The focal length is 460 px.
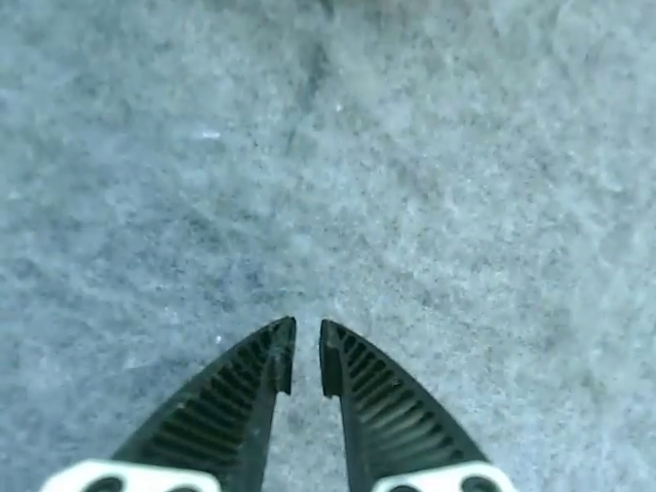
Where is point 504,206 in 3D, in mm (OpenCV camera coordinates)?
(54, -12, 142)

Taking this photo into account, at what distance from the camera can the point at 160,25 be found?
130 millimetres

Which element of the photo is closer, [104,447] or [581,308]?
[104,447]

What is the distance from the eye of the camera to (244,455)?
82mm

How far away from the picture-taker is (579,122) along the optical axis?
148mm

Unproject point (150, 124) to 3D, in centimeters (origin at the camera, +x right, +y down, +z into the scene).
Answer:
(-4.8, -3.3, 12.7)

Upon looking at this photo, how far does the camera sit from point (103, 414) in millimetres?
121

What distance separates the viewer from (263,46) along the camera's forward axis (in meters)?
0.134

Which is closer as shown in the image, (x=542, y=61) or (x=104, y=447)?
(x=104, y=447)

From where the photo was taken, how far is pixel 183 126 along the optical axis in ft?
0.422

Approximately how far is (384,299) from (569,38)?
105 millimetres

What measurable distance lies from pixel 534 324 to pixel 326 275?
66 millimetres

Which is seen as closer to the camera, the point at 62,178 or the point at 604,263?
the point at 62,178

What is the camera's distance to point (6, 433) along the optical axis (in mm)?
117

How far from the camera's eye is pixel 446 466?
7.8 cm

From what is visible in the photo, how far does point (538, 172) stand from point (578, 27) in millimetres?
52

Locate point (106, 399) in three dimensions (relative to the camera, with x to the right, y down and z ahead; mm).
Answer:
(-57, 39, 121)

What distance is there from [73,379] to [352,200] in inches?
3.44

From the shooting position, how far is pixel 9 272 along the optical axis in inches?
4.71

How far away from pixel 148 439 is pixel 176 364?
43 millimetres

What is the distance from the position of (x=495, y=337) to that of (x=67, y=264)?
0.121 metres
